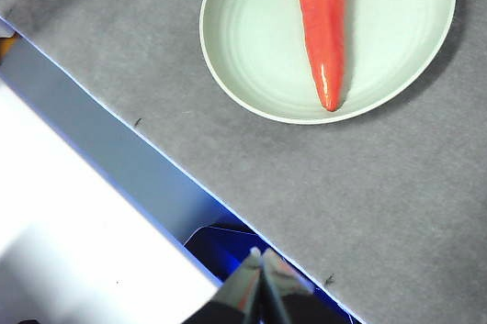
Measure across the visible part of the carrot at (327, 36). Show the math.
Actual size ≈ 3.0 cm
Endpoints: (304, 38), (343, 35)
Apparent size = √((343 − 304)² + (38 − 35)²) = 39 px
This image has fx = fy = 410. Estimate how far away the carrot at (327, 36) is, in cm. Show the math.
Depth = focal length × actual size / apparent size = 410 × 3.0 / 39 = 31.5 cm
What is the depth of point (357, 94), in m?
0.322
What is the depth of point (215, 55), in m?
0.352
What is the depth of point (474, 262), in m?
0.279
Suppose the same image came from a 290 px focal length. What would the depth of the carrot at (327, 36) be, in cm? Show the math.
Depth = focal length × actual size / apparent size = 290 × 3.0 / 39 = 22.3 cm
